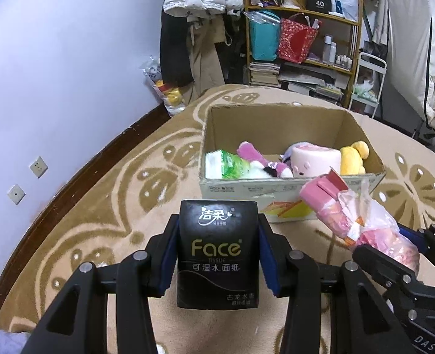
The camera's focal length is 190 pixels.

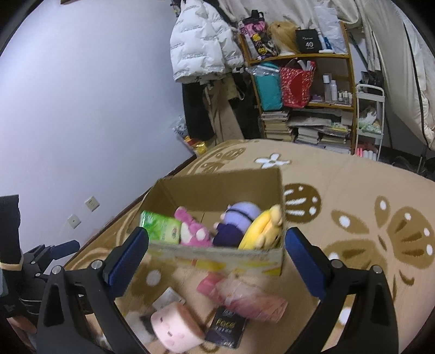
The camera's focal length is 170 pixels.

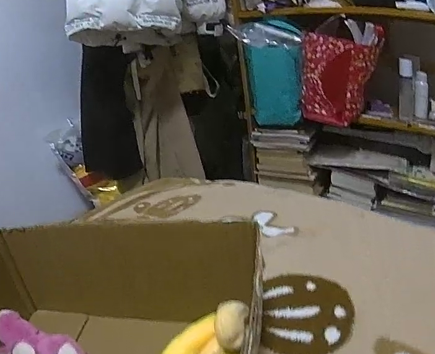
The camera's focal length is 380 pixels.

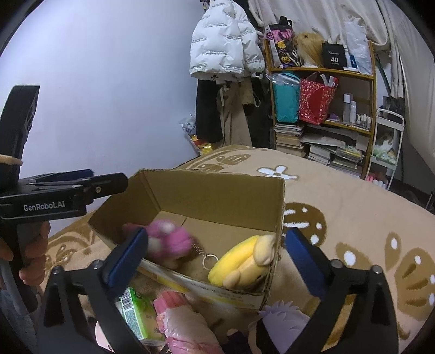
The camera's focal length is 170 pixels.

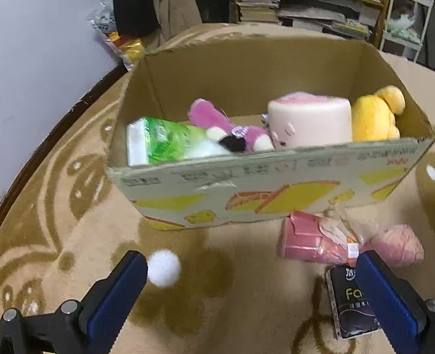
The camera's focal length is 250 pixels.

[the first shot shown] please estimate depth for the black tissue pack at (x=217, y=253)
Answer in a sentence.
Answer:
The black tissue pack at (x=217, y=253) appears at a camera distance of 4 inches.
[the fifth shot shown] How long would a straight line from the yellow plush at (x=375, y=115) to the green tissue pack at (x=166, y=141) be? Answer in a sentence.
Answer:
A straight line from the yellow plush at (x=375, y=115) to the green tissue pack at (x=166, y=141) would be 7 inches long.
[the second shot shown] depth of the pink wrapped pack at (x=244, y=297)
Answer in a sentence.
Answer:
The estimated depth of the pink wrapped pack at (x=244, y=297) from the camera is 7 inches.
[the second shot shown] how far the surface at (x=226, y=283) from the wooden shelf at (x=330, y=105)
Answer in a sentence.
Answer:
The distance of the surface at (x=226, y=283) from the wooden shelf at (x=330, y=105) is about 42 inches.
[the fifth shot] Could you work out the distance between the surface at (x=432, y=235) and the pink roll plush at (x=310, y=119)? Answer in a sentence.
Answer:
The distance separating the surface at (x=432, y=235) and the pink roll plush at (x=310, y=119) is roughly 8 inches.
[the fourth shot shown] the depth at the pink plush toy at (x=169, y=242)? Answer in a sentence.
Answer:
The z-distance from the camera to the pink plush toy at (x=169, y=242) is 9 inches.
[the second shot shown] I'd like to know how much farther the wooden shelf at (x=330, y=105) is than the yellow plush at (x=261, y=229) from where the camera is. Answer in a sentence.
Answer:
Taking the yellow plush at (x=261, y=229) as the reference, the wooden shelf at (x=330, y=105) is farther away by 22 inches.
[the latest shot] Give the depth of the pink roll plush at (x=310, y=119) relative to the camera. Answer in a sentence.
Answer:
The pink roll plush at (x=310, y=119) sits 6 inches from the camera.
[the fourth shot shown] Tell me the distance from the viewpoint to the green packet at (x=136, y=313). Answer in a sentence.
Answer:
From the lens, the green packet at (x=136, y=313) is about 5 inches away.
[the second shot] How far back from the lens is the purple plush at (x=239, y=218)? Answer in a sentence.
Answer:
The purple plush at (x=239, y=218) appears at a camera distance of 11 inches.
